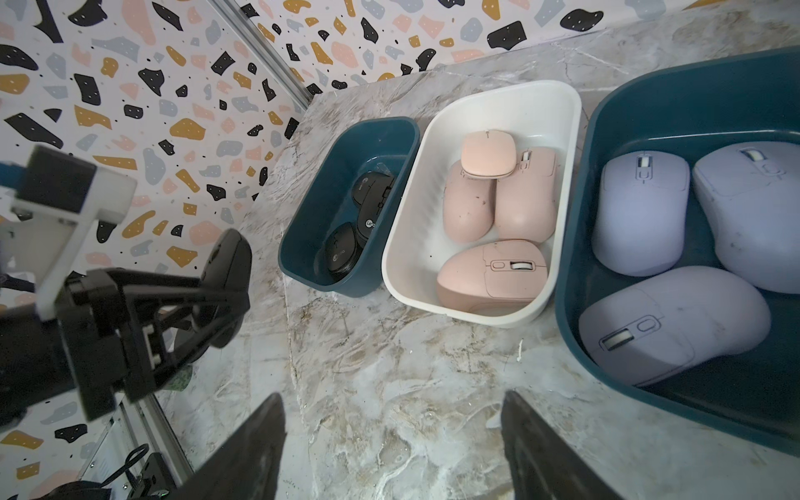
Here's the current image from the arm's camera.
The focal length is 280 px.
**Question:** What distance lies between the pink mice at (493, 276) and the tips of the gripper? Round it.
**Answer:** 19 cm

**Question:** What left-right shift would put the TCP in line with the teal bin at (690, 110)? Round it.
**Answer:** 25 cm right

**Question:** Determine how far the end effector tips are from the white bin at (534, 110). Round it.
**Answer:** 33 cm

